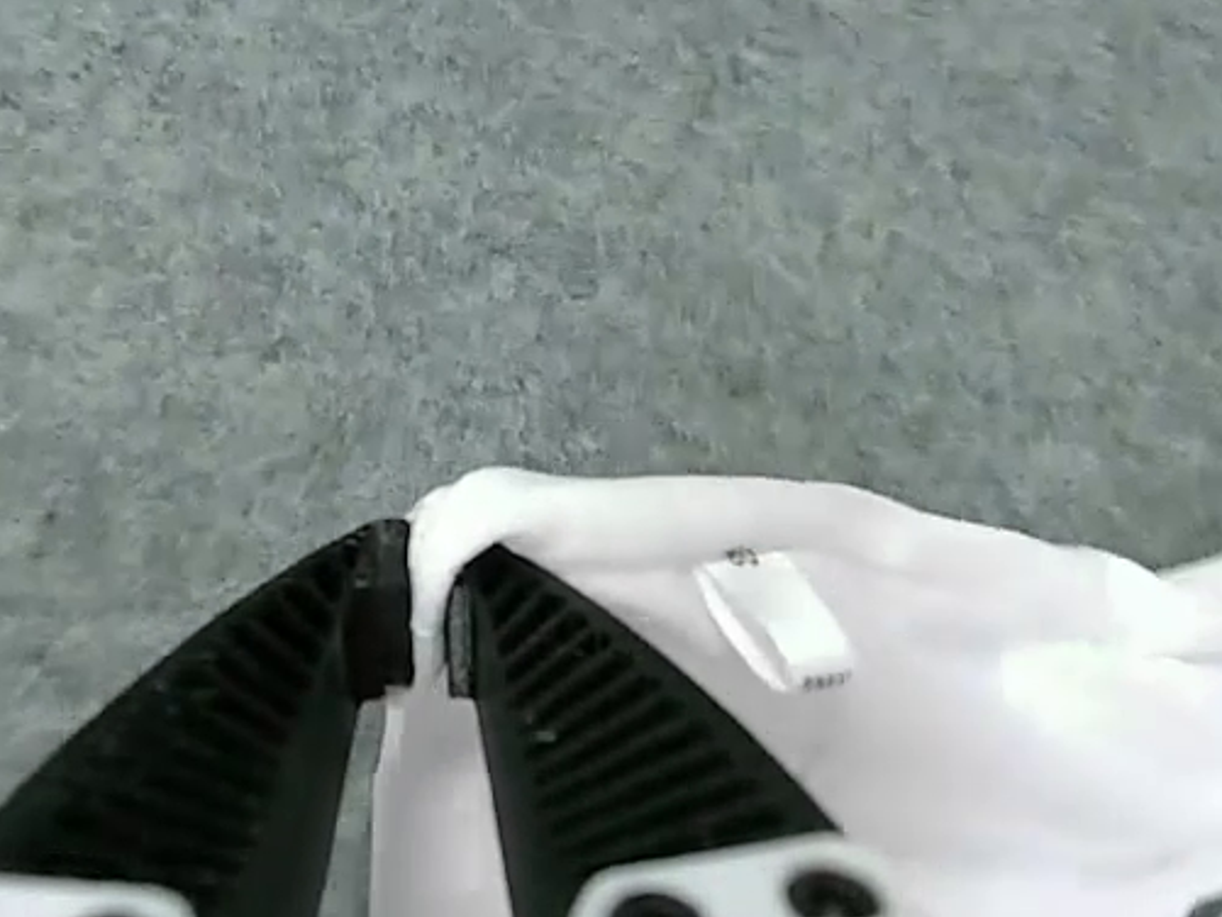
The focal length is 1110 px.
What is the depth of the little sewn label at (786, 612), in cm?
14.9
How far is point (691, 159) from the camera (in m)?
0.216
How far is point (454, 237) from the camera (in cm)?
19.8
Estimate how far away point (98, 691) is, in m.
0.154
